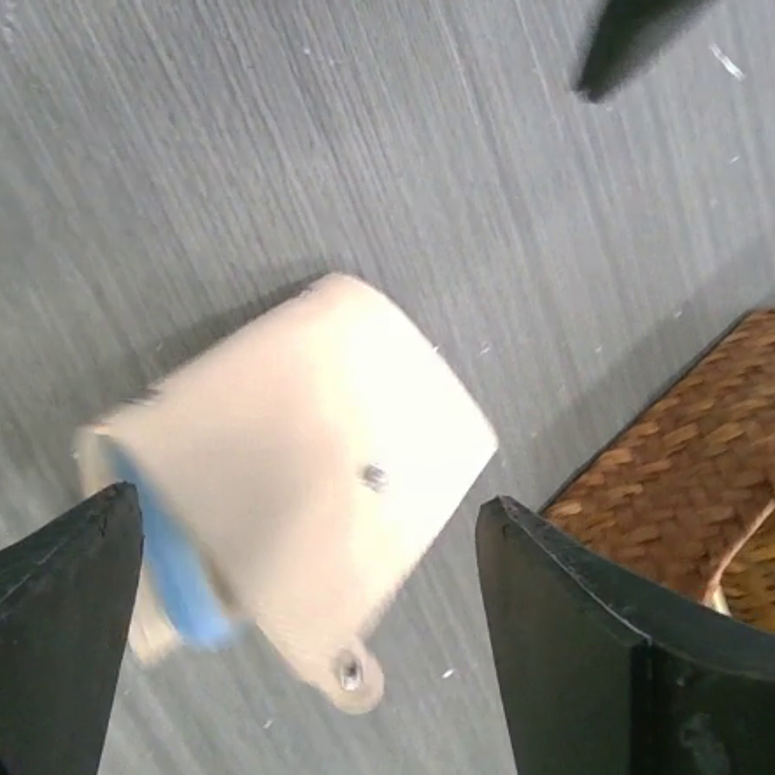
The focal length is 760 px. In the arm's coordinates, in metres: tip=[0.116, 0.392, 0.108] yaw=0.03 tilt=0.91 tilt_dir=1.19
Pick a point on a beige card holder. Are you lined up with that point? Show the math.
Beige card holder: pixel (305, 446)
Spot straight below the gripper: (244, 484)
Offset right in the image ~ 0.018 m
Offset up in the image ~ 0.007 m
Image right, in the arm's axes = (cos(yaw), sin(yaw)) = (cos(0.03), sin(0.03)) = (1.000, 0.030)
Image up, in the arm's axes = (-sin(yaw), cos(yaw)) = (-0.030, 1.000)
Move = offset right * image right + offset up * image up = 0.018 * (1.000, 0.030) + 0.007 * (-0.030, 1.000) = (0.018, 0.008) m
Goal = tip + move = (0.116, 0.392) + (0.018, 0.008) = (0.134, 0.400) m
Length of the move = sqrt(0.018**2 + 0.008**2) = 0.01970 m
Lined up (within 0.02 m)? 0.01970 < 0.02, so yes
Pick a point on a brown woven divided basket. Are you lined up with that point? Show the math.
Brown woven divided basket: pixel (709, 500)
Spot straight below the gripper: (244, 484)
Offset right in the image ~ 0.180 m
Offset up in the image ~ -0.019 m
Image right, in the arm's axes = (cos(yaw), sin(yaw)) = (cos(0.03), sin(0.03)) = (1.000, 0.030)
Image up, in the arm's axes = (-sin(yaw), cos(yaw)) = (-0.030, 1.000)
Move = offset right * image right + offset up * image up = 0.180 * (1.000, 0.030) + (-0.019) * (-0.030, 1.000) = (0.181, -0.014) m
Goal = tip + move = (0.116, 0.392) + (0.181, -0.014) = (0.297, 0.378) m
Length of the move = sqrt(0.181**2 + (-0.014)**2) = 0.182 m
Lined up (within 0.02 m)? 0.182 >= 0.02, so no
